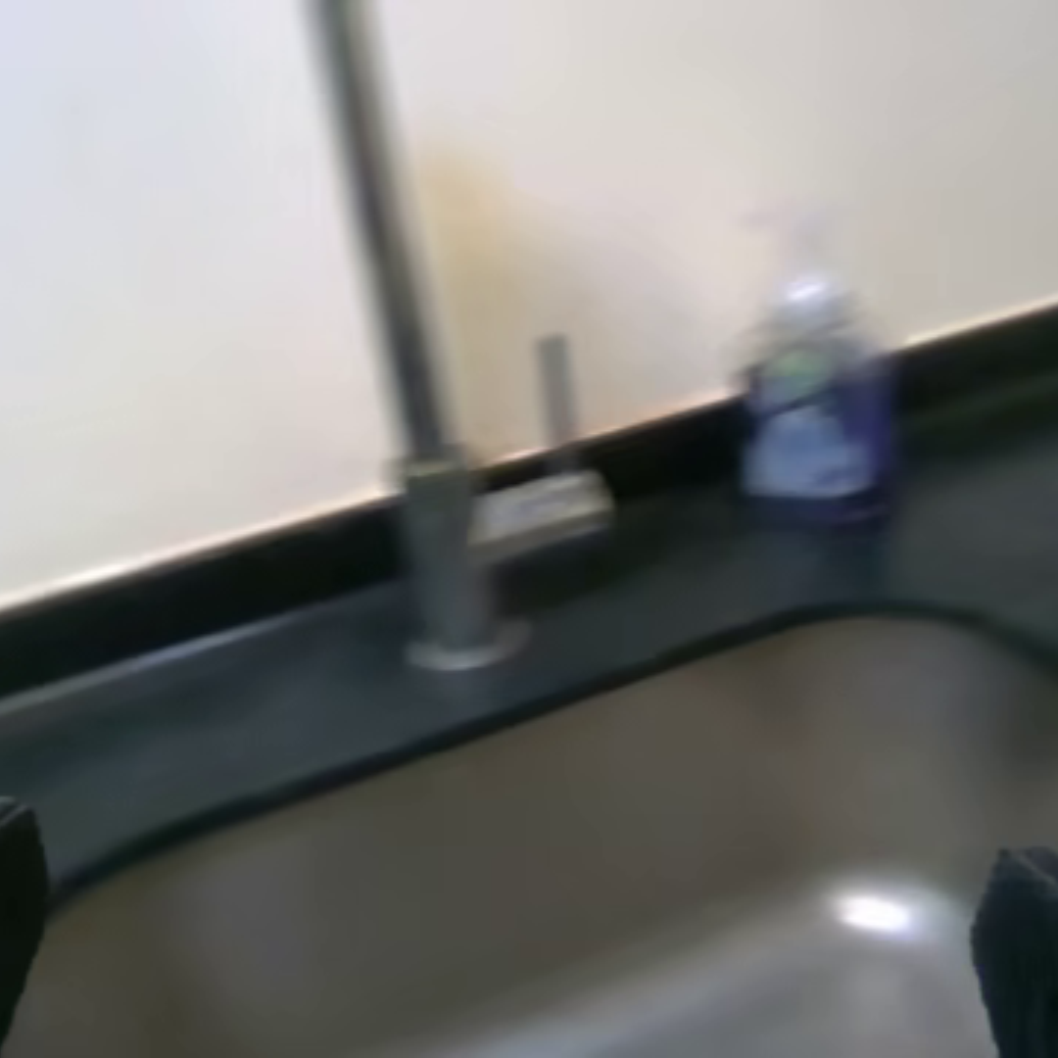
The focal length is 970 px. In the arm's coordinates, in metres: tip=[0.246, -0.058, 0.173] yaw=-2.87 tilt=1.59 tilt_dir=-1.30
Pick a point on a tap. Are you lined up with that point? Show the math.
Tap: pixel (412, 442)
Where the gripper would land if lowered vertically: below the picture
Error right in the picture ~ -0.062 m
Error up in the picture ~ 0.307 m
Picture right, in the arm's axes = (cos(yaw), sin(yaw)) = (cos(-2.87), sin(-2.87)) = (-0.963, -0.268)
Picture up, in the arm's axes = (-sin(yaw), cos(yaw)) = (0.268, -0.963)
Move = error right * picture right + error up * picture up = -0.062 * (-0.963, -0.268) + 0.307 * (0.268, -0.963) = (0.142, -0.279) m
Goal = tip + move = (0.246, -0.058) + (0.142, -0.279) = (0.388, -0.337) m
Distance to move = sqrt(0.142**2 + (-0.279)**2) = 0.313 m
Lined up (within 0.02 m)? 0.313 >= 0.02, so no
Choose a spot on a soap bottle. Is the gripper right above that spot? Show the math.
Soap bottle: pixel (809, 398)
Where the gripper would land if lowered vertically: below the picture
Error right in the picture ~ 0.121 m
Error up in the picture ~ 0.392 m
Picture right, in the arm's axes = (cos(yaw), sin(yaw)) = (cos(-2.87), sin(-2.87)) = (-0.963, -0.268)
Picture up, in the arm's axes = (-sin(yaw), cos(yaw)) = (0.268, -0.963)
Move = error right * picture right + error up * picture up = 0.121 * (-0.963, -0.268) + 0.392 * (0.268, -0.963) = (-0.011, -0.410) m
Goal = tip + move = (0.246, -0.058) + (-0.011, -0.410) = (0.235, -0.468) m
Distance to move = sqrt((-0.011)**2 + (-0.410)**2) = 0.410 m
Lined up (within 0.02 m)? 0.410 >= 0.02, so no
